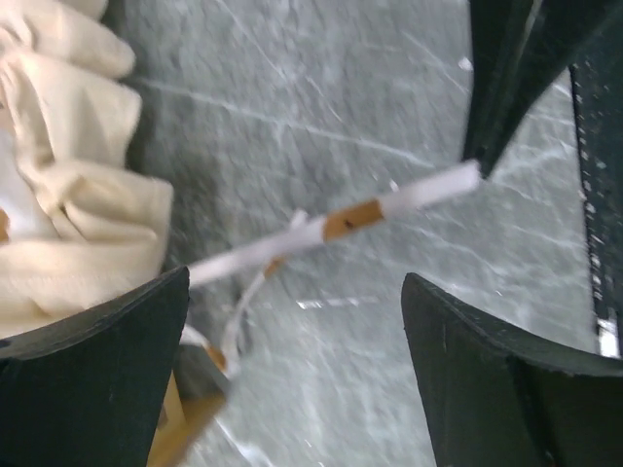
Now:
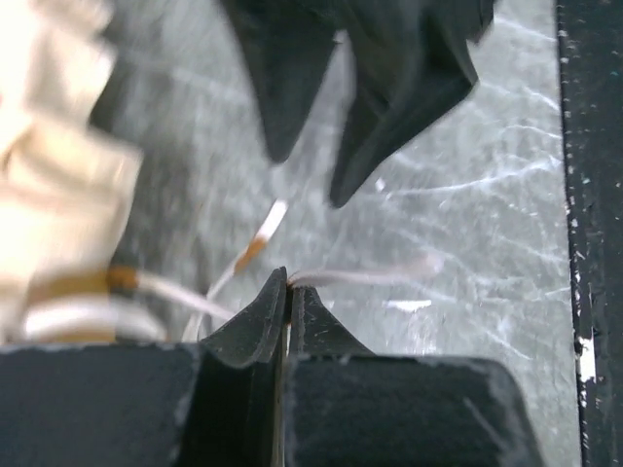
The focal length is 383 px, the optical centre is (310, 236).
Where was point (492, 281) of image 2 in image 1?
[508, 270]
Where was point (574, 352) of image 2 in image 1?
[594, 334]
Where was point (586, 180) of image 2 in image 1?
[601, 164]
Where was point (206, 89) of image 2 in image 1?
[225, 109]
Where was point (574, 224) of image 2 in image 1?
[591, 209]
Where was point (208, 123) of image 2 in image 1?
[230, 140]
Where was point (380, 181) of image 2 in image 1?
[393, 181]
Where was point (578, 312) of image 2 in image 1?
[597, 295]
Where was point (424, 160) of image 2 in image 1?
[436, 158]
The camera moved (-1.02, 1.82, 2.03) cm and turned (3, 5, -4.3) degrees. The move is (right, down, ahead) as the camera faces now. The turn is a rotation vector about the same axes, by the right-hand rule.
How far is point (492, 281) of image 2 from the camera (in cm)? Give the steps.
In image 1: (508, 270)
Lens distortion: small
Without the rotation = (508, 270) rotated by (-3, -5, 4.3) degrees = (465, 302)
Shift in x = 465 - 492 = -27 px
Pixels from centre = 465 - 310 = 155 px
Depth = (focal length * move right - pixels from centre * move ahead) / shift = (383 * (-1.02) - 155 * 2.03) / (-27) = (-390.66 - 314.65) / (-27) = -705.31 / (-27) = 26.1 cm
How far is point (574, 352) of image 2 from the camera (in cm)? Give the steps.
In image 1: (594, 334)
Lens distortion: small
Without the rotation = (594, 334) rotated by (-3, -5, 4.3) degrees = (541, 368)
Shift in x = 541 - 574 = -33 px
Pixels from centre = 541 - 310 = 231 px
Depth = (focal length * move right - pixels from centre * move ahead) / shift = (383 * (-1.02) - 231 * 2.03) / (-33) = (-390.66 - 468.93) / (-33) = -859.59 / (-33) = 26.0 cm
